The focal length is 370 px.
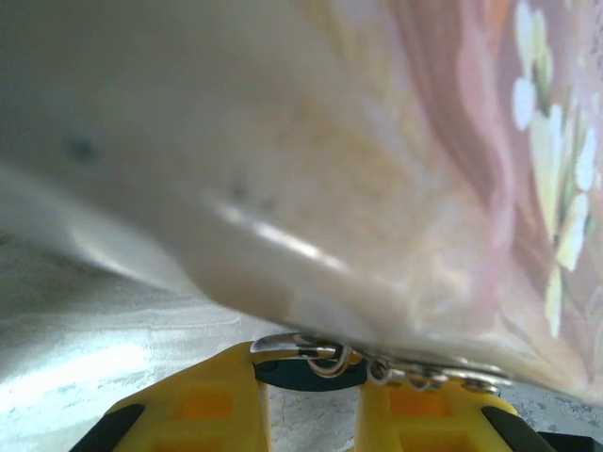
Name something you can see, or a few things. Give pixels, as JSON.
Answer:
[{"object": "padlock", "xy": [308, 378]}]

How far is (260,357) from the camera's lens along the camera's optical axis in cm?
8.2

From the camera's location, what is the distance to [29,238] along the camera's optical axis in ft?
0.293

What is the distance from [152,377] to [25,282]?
0.051 metres

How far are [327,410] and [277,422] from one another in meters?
0.043

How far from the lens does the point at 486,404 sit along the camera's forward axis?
6.3cm

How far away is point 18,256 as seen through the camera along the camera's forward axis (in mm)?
89

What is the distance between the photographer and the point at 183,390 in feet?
0.224

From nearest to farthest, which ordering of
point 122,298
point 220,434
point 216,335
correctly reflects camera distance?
point 220,434
point 122,298
point 216,335

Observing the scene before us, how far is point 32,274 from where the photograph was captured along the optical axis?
91mm

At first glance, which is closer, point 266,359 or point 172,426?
point 172,426

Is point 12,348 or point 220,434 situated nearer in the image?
point 220,434

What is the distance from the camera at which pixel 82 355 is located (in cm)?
10.3

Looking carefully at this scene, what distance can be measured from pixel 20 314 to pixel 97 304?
18mm

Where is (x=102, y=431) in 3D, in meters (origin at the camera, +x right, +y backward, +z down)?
(-0.031, -0.055, 0.031)

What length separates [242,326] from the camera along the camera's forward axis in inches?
5.85

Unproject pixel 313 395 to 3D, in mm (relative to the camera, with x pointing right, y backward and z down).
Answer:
(4, -194, 89)

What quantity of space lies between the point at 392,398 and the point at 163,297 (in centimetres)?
8.1
